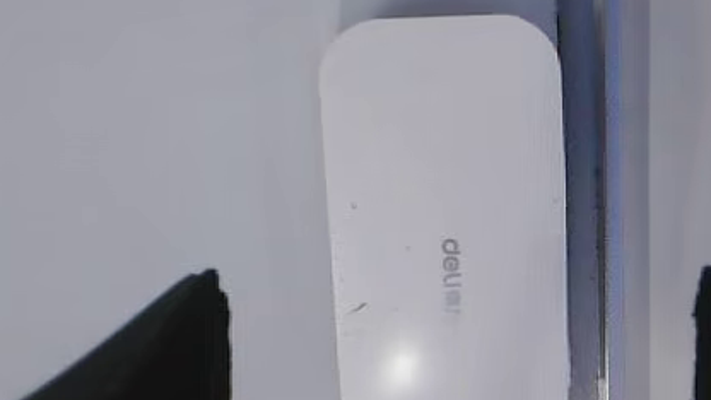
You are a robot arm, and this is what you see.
[request] Along the approach direction, how far must the gripper still advance to reach the eraser at (445, 250)? Reply in plain English.
[reply] Roughly 10.7 cm ahead of the tips.
[request] How far apart sideways are the gripper tips and the eraser at (445, 250), and in what direction? Reply in plain English.
[reply] 0.3 cm left or so.
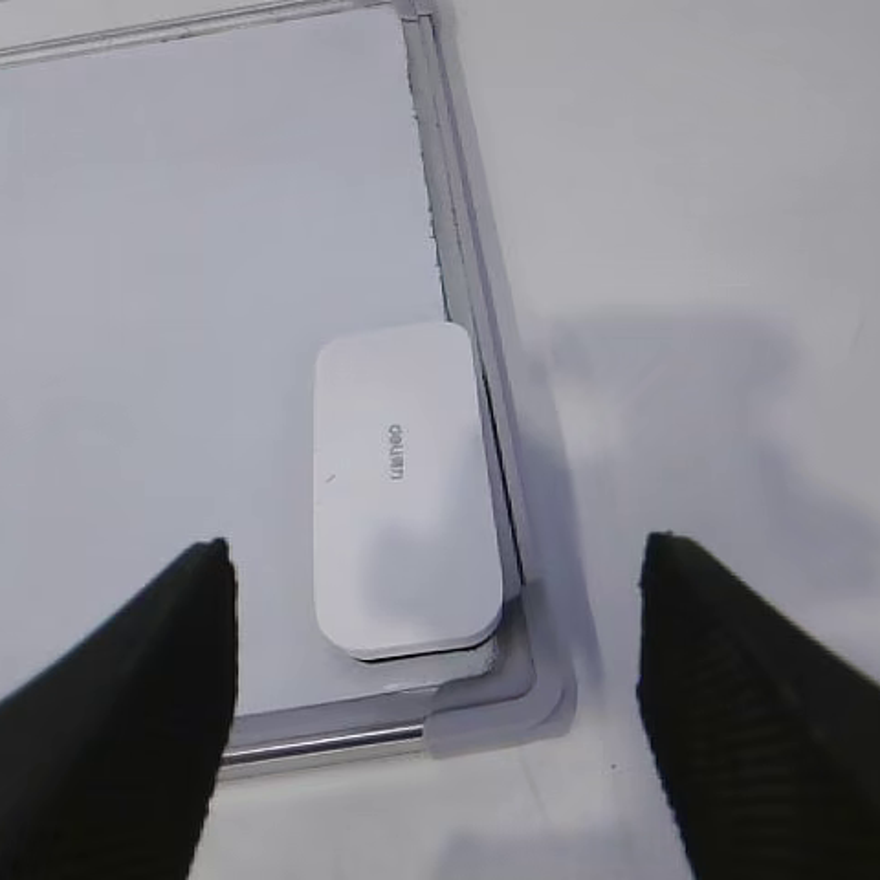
[request] Along the approach direction, how far must the gripper still advance to reach the white eraser? Reply in plain English.
[reply] Roughly 15.6 cm ahead of the tips.
[request] How far apart sideways are the gripper tips and the white eraser, and in what direction? Reply in plain English.
[reply] 0.8 cm left or so.
